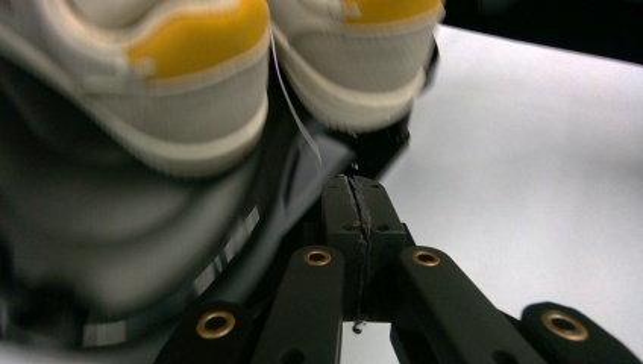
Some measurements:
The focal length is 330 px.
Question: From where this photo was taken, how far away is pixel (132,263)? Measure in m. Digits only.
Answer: 0.129

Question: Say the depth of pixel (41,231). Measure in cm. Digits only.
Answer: 11.8

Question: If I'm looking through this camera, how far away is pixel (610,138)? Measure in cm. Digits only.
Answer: 31.2

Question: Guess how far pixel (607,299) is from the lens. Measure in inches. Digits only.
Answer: 8.3

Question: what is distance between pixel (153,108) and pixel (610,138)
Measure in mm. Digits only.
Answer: 390

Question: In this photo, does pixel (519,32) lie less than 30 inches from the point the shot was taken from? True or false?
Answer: True.

